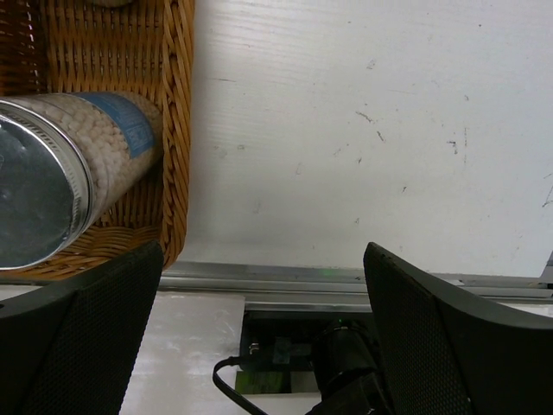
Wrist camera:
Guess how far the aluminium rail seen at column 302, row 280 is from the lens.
Around 32.8 cm

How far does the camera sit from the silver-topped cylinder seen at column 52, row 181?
Around 11.0 cm

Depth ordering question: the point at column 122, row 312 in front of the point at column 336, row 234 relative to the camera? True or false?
True

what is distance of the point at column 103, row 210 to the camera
Around 14.7 cm

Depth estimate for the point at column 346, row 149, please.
Around 28.1 cm

